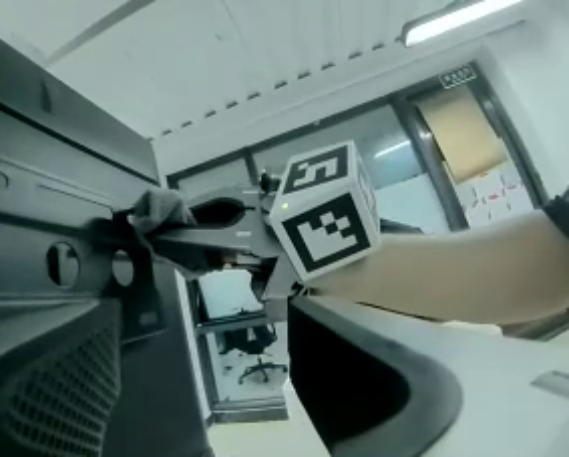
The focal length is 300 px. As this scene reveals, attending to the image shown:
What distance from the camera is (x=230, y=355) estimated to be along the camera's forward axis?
3.42 metres

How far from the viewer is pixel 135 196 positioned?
42.7 centimetres

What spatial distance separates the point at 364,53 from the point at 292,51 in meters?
0.81

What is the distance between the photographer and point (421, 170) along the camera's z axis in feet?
10.04

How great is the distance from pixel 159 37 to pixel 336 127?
84.31 inches

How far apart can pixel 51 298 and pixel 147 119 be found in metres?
2.85

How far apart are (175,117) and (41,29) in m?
1.80

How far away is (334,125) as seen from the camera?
3233 millimetres

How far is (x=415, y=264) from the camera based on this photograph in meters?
0.27

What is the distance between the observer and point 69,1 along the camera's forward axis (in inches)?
32.89

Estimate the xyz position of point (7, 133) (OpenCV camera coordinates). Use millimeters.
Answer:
(-262, -79, 203)

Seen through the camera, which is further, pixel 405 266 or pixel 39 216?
pixel 405 266

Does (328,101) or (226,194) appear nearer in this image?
(226,194)

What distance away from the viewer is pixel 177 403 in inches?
16.12

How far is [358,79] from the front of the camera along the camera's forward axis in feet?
8.71

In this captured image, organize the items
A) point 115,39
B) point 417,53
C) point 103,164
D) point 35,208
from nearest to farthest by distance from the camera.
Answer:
point 35,208, point 103,164, point 115,39, point 417,53

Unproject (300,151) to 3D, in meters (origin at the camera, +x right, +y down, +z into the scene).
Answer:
(0.191, -0.813, 3.259)

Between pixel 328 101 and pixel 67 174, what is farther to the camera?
pixel 328 101

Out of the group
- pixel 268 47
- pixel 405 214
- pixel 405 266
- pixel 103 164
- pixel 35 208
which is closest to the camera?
pixel 35 208

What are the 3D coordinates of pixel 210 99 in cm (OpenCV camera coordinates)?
(-65.6, -117.8, 255.8)

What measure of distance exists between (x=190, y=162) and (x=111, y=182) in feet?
10.04

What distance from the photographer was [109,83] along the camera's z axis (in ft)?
6.01

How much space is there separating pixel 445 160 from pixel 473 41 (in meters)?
1.21
